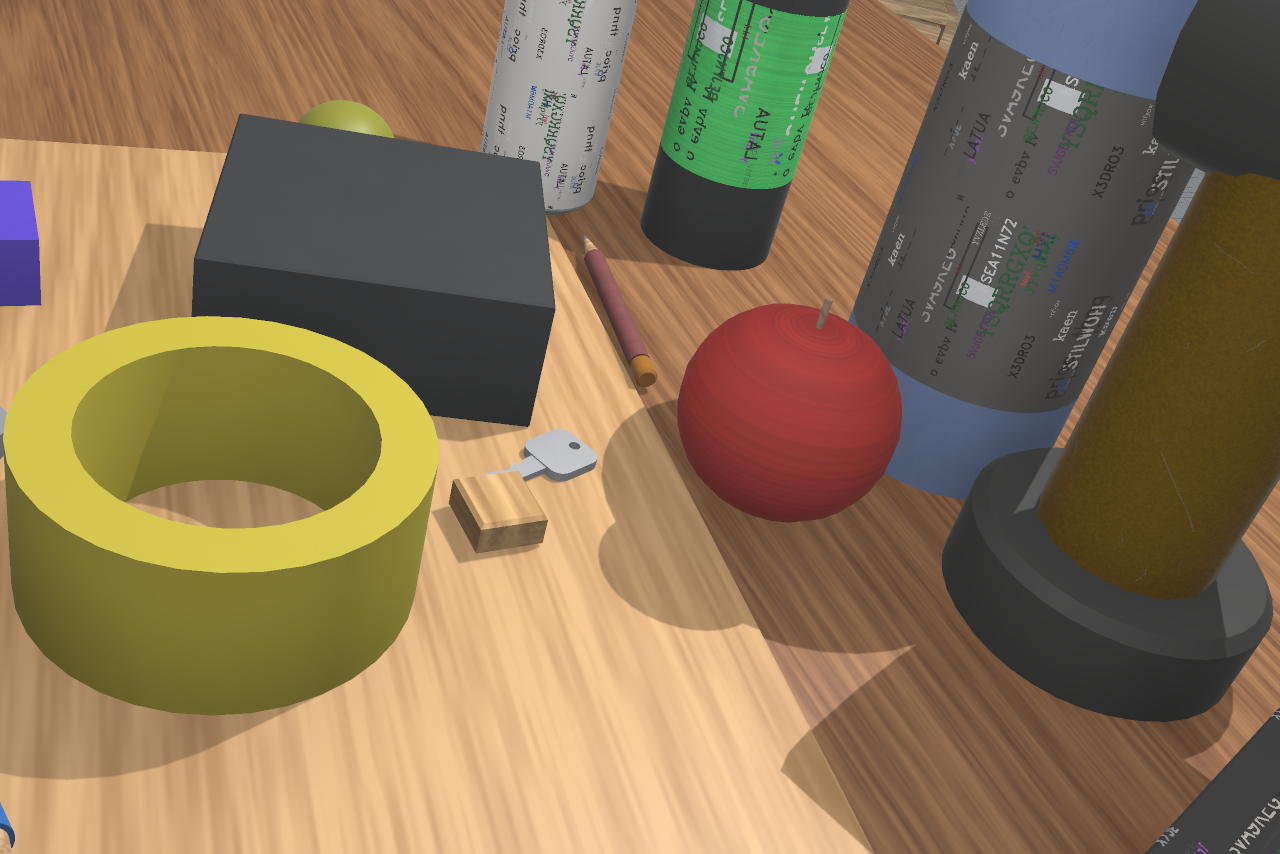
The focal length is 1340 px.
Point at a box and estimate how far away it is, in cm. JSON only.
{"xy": [388, 258], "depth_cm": 42.7}
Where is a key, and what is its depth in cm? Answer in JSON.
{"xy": [555, 457], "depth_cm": 43.9}
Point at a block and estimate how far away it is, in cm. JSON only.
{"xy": [497, 511], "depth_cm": 39.7}
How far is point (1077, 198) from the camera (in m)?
0.414
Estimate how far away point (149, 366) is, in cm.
36.2
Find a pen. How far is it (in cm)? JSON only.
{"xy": [619, 316], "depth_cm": 51.3}
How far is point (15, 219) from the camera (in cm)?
44.0
